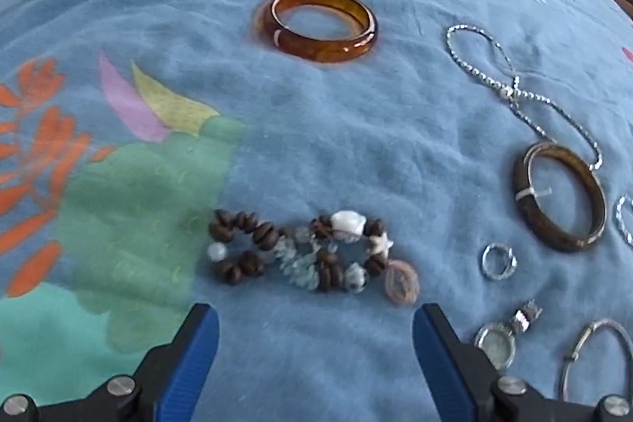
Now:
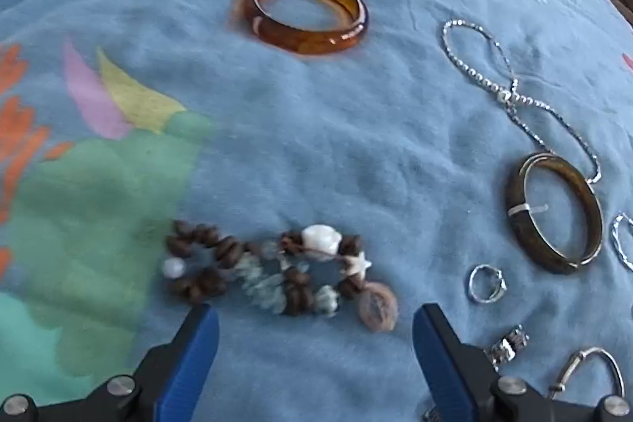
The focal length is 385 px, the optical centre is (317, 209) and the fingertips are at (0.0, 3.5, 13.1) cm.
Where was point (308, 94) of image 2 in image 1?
[328, 97]
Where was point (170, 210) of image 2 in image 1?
[212, 201]
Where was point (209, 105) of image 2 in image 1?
[240, 110]
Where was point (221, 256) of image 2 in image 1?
[259, 240]
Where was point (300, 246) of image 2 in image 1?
[330, 228]
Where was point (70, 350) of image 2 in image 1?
[120, 331]
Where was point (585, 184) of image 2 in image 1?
[587, 170]
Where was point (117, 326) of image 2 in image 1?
[165, 307]
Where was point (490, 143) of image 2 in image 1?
[495, 135]
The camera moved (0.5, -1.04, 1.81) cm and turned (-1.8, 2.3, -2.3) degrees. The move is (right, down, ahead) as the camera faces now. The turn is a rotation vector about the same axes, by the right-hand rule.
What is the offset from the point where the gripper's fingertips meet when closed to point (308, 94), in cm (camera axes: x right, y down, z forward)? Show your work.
In image 1: (328, 97)
Lens distortion: small
Without the rotation = (328, 97) rotated by (1.8, -2.3, 2.3) degrees = (317, 84)
Parallax in y = 84 - 94 = -10 px
Pixels from centre = 84 - 209 = -125 px
Depth = (focal length · move down - pixels from centre · move ahead) / parallax = (385 · (-1.04) - (-125) · 1.81) / (-10) = (-400.4 - (-226.25)) / (-10) = -174.15 / (-10) = 17.4 cm
Right of the camera ≈ -0.4 cm
Down from the camera ≈ -5.4 cm
From the fingertips = (right, down, depth) - fingertips = (-0.4, -5.4, 17.4) - (0.0, 3.5, 13.1) = (-0.4, -8.9, 4.3) cm
Would closing now pinch that exact spot? no
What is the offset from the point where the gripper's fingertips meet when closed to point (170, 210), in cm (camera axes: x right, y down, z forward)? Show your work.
In image 1: (212, 201)
Lens distortion: too large to triangulate
Estimated depth ≈ 14.2 cm
Right of the camera ≈ -5.7 cm
Down from the camera ≈ 0.0 cm
From the fingertips = (right, down, depth) - fingertips = (-5.7, 0.0, 14.2) - (0.0, 3.5, 13.1) = (-5.7, -3.5, 1.1) cm
Would closing now pinch that exact spot? no
